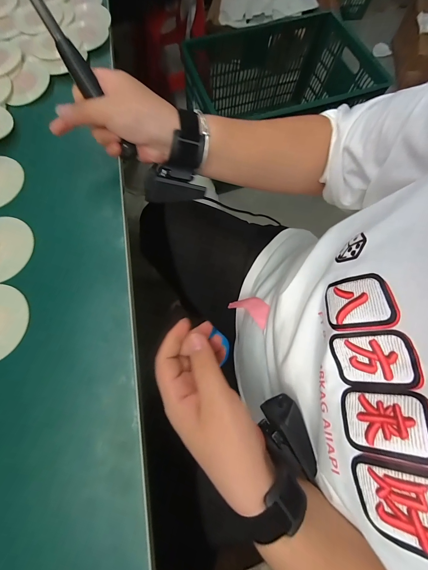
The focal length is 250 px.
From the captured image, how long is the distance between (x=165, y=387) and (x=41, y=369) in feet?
0.47

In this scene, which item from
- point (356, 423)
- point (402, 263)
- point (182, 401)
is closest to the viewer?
point (402, 263)

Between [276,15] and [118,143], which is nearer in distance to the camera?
[118,143]

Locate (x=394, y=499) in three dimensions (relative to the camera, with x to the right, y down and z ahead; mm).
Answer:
(107, 127, 184)

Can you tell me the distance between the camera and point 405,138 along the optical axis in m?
0.21

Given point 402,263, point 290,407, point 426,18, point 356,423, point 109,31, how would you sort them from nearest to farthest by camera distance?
point 402,263 → point 356,423 → point 290,407 → point 109,31 → point 426,18

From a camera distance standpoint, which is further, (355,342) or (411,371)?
(355,342)

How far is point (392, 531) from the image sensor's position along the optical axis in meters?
0.18

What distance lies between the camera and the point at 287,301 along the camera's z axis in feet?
0.96

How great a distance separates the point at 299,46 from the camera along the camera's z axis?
981 millimetres

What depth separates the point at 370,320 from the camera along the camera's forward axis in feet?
0.68

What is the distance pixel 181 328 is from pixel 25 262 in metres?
0.21

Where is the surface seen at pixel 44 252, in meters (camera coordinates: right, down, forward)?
(-0.220, -0.045, 0.298)

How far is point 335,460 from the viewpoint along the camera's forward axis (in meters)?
0.22

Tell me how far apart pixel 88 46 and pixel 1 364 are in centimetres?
51.2

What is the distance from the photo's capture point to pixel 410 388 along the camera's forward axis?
195 mm

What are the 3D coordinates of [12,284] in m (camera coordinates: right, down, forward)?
(-0.242, -0.003, 0.279)

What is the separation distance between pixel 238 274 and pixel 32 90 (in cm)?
49.8

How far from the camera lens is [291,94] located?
1212 millimetres

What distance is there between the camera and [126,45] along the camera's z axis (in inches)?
41.22

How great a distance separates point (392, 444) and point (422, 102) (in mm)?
257

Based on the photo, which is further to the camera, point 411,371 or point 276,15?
point 276,15

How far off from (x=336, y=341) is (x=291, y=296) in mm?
74
